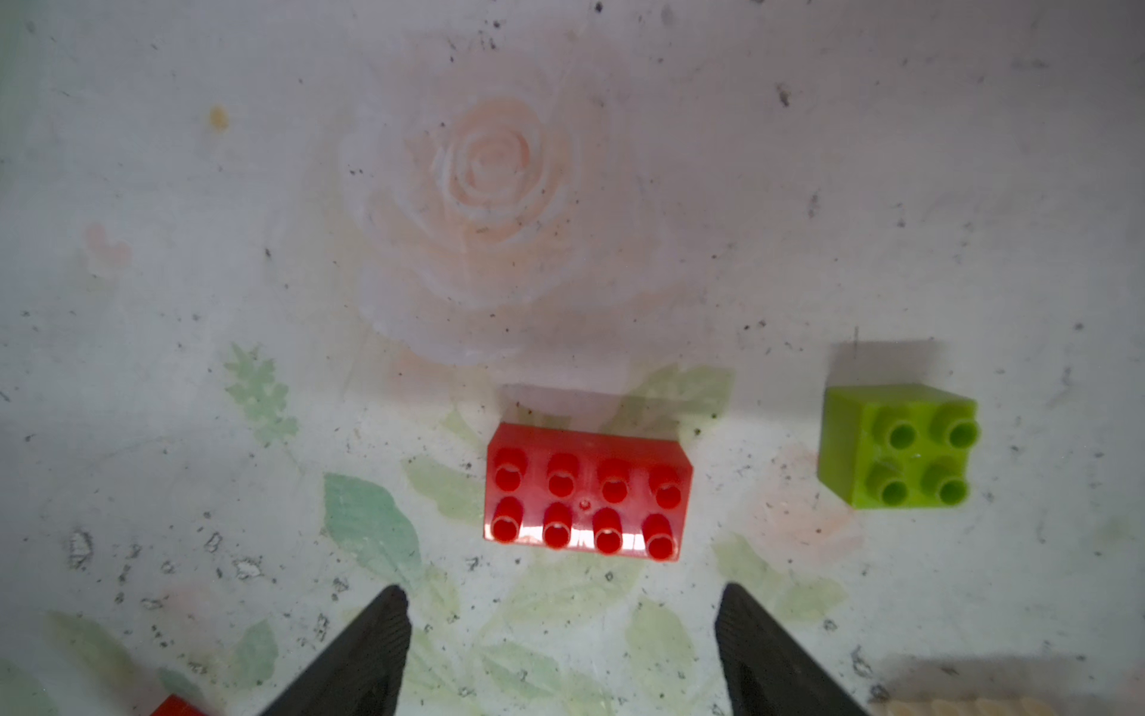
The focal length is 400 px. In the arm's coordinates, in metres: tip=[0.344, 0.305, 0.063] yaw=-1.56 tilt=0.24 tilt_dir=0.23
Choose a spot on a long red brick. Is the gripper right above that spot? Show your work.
Long red brick: pixel (585, 493)
Going straight down, the gripper lands at: (570, 521)
Offset right in the image ≈ 0.004 m
Offset up in the image ≈ 0.008 m
Image right, in the arm's axes = (cos(yaw), sin(yaw)) = (cos(-1.56), sin(-1.56)) = (0.011, -1.000)
Image up, in the arm's axes = (-sin(yaw), cos(yaw)) = (1.000, 0.011)
Move = offset right · image right + offset up · image up = 0.004 · (0.011, -1.000) + 0.008 · (1.000, 0.011) = (0.008, -0.004) m
Target = tip + move = (0.344, 0.305) + (0.008, -0.004) = (0.352, 0.301) m
Length of the move = √(0.008² + (-0.004)²) = 0.009 m
Lined up (within 0.02 m)? 0.009 < 0.02, so yes
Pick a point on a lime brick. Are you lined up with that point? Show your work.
Lime brick: pixel (898, 446)
Going straight down, the gripper lands at: (570, 521)
Offset right in the image ≈ 0.095 m
Offset up in the image ≈ 0.025 m
Image right, in the arm's axes = (cos(yaw), sin(yaw)) = (cos(-1.56), sin(-1.56)) = (0.011, -1.000)
Image up, in the arm's axes = (-sin(yaw), cos(yaw)) = (1.000, 0.011)
Move = offset right · image right + offset up · image up = 0.095 · (0.011, -1.000) + 0.025 · (1.000, 0.011) = (0.026, -0.095) m
Target = tip + move = (0.344, 0.305) + (0.026, -0.095) = (0.370, 0.210) m
Length of the move = √(0.026² + (-0.095)²) = 0.098 m
Lined up (within 0.02 m)? 0.098 ≥ 0.02, so no
